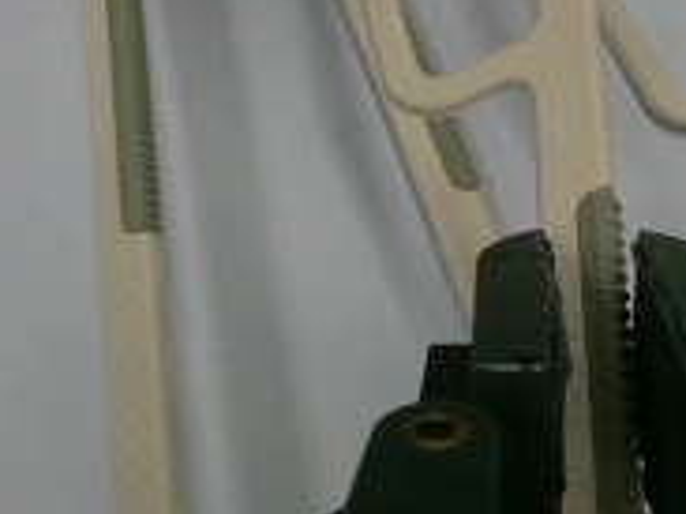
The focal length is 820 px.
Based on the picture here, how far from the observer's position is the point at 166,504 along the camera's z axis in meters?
0.154

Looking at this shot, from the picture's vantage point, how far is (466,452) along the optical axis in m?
0.067

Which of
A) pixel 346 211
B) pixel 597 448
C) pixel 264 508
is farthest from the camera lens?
pixel 346 211

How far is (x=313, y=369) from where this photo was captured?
162 millimetres

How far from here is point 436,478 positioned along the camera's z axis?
64mm

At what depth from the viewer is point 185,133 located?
18.7 cm

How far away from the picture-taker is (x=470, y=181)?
0.171 m

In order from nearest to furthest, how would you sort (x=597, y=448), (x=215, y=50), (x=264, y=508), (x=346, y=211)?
1. (x=597, y=448)
2. (x=264, y=508)
3. (x=346, y=211)
4. (x=215, y=50)

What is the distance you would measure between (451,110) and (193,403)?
0.080m

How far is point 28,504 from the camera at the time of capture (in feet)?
0.520

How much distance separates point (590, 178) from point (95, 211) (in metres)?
0.112

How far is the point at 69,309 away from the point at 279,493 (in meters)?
0.056

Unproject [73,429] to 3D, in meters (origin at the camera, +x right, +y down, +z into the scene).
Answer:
(-0.048, 0.032, 0.163)

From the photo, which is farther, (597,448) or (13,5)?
(13,5)

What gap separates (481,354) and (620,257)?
3.1 centimetres

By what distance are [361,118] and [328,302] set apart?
0.142ft

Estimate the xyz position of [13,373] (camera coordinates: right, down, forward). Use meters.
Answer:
(-0.060, 0.022, 0.169)

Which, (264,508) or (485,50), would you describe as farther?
(485,50)

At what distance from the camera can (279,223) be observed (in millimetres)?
175

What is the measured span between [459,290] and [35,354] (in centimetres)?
8.1

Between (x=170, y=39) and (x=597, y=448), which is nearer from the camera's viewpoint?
(x=597, y=448)

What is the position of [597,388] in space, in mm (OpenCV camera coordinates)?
(29, 15, 88)

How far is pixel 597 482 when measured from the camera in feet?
0.274
